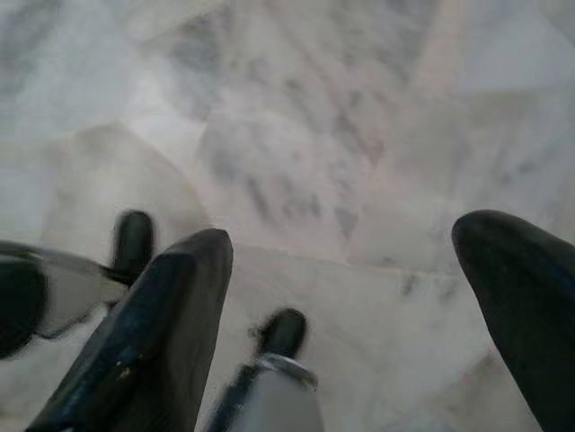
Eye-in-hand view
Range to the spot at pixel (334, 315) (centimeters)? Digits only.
64.4
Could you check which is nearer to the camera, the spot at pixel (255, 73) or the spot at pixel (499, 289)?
spot at pixel (499, 289)
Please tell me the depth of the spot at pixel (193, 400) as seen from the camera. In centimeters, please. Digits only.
7.5
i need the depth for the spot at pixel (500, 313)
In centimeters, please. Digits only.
8.1
